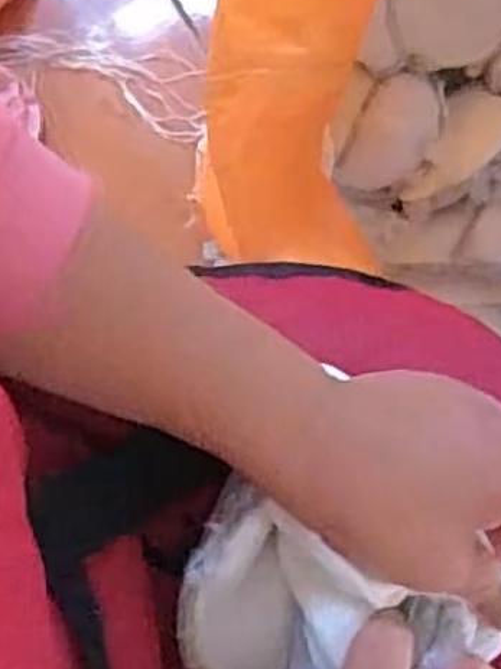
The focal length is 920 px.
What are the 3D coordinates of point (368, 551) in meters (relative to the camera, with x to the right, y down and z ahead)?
(0.044, 0.079, 0.348)

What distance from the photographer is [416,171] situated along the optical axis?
77.6 centimetres

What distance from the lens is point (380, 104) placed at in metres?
0.773

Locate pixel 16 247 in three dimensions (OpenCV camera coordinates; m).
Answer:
(-0.074, -0.028, 0.304)

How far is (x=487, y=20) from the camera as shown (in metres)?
0.730

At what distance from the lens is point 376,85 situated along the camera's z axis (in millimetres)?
776

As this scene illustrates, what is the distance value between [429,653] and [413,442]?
3.15 inches

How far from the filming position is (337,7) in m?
0.566

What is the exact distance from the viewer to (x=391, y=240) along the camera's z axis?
31.36 inches

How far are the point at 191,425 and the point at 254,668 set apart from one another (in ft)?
0.351

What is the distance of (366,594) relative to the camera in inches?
13.87

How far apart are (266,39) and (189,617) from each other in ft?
1.170

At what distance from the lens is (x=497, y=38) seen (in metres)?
0.736

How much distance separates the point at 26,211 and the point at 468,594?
22.4 cm

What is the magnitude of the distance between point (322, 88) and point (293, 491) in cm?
33.6

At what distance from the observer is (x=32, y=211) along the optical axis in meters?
0.302

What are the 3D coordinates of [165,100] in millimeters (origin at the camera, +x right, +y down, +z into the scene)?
(-85, -235, 921)

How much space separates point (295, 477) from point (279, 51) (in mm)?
319
